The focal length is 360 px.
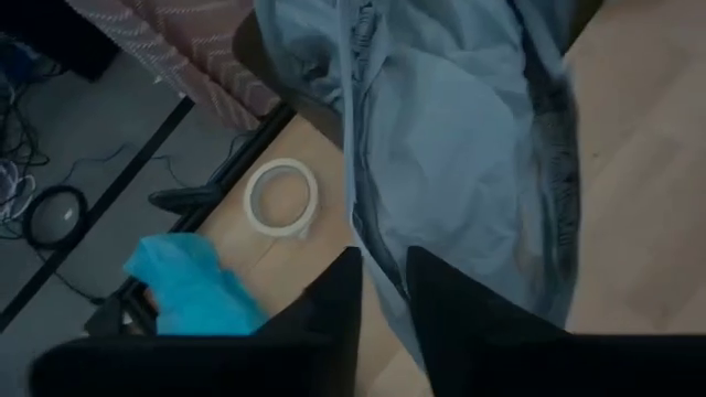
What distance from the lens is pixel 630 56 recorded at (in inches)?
16.03

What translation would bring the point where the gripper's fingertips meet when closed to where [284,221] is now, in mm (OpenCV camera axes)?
(-101, 6, 348)

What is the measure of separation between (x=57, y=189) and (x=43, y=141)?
289 millimetres

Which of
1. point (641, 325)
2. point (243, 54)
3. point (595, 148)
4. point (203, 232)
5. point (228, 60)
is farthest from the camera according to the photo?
point (228, 60)

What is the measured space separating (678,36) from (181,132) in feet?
5.020

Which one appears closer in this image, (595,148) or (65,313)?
(595,148)

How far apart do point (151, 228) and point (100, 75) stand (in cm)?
85.5

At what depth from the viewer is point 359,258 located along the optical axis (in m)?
0.096

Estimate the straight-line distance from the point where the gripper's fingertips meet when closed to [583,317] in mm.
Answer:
346

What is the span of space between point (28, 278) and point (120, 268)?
464 millimetres

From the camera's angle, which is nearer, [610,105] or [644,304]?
[644,304]

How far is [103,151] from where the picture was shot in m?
1.551

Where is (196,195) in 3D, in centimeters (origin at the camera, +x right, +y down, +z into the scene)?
(-20.8, -0.8, 46.7)

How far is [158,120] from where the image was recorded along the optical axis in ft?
4.980

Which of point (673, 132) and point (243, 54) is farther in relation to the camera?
point (673, 132)

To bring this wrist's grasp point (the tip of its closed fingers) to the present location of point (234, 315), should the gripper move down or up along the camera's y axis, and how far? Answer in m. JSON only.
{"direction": "down", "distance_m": 0.111}

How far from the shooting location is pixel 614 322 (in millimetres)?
350

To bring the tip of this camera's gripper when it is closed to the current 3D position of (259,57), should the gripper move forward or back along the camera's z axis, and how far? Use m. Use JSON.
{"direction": "forward", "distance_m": 0.135}

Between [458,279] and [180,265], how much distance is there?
41.6 centimetres

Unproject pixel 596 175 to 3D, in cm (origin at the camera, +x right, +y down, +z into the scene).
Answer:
(26.3, -2.8, 38.6)

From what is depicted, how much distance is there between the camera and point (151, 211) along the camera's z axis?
55.64 inches

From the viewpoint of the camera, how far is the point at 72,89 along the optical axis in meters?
1.690

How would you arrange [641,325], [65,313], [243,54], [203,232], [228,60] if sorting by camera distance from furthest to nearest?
[65,313] > [228,60] > [203,232] > [641,325] > [243,54]

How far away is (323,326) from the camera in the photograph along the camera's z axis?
0.200ft

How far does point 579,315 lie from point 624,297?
4.7 cm

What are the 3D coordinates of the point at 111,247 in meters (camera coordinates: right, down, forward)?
(-0.974, 0.184, 1.416)

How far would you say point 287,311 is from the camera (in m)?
0.067
